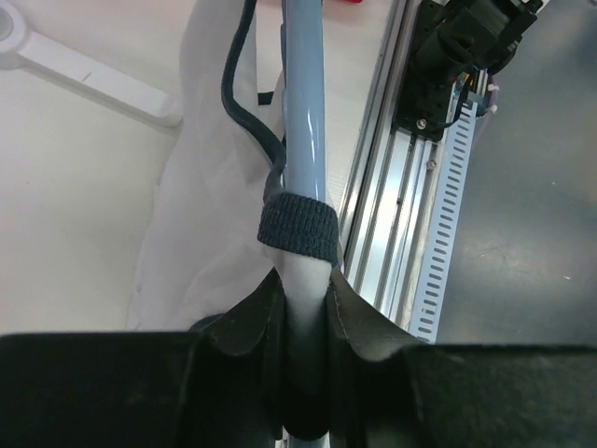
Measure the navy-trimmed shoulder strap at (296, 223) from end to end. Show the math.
Actual size ≈ 2.5 cm
Endpoints: (261, 213), (337, 236)
Apparent size = sqrt((337 - 261)^2 + (236 - 213)^2) = 79 px
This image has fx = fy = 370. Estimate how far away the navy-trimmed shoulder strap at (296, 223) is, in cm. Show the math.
Distance = focal length * actual size / apparent size = 370 * 2.5 / 79 = 11.7 cm
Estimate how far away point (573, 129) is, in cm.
54.7
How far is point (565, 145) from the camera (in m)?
0.539
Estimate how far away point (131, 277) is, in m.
0.364
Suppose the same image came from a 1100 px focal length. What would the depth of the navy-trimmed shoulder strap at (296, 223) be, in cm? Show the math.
Distance = focal length * actual size / apparent size = 1100 * 2.5 / 79 = 34.8 cm
